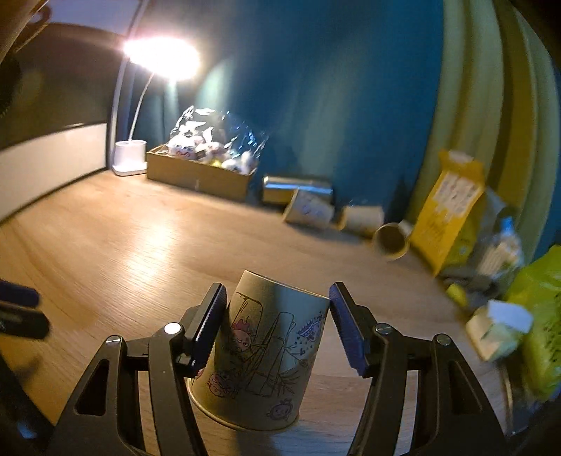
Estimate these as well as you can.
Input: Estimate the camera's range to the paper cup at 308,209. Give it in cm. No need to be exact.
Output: 40 cm from the camera.
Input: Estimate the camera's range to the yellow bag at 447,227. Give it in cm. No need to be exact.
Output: 36 cm from the camera.
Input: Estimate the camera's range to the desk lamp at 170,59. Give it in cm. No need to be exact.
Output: 35 cm from the camera.
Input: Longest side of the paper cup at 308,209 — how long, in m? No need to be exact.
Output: Probably 0.09 m.
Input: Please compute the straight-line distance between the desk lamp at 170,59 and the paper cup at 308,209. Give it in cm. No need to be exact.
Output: Roughly 48 cm.
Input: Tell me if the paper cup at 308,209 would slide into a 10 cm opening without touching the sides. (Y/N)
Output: Y.
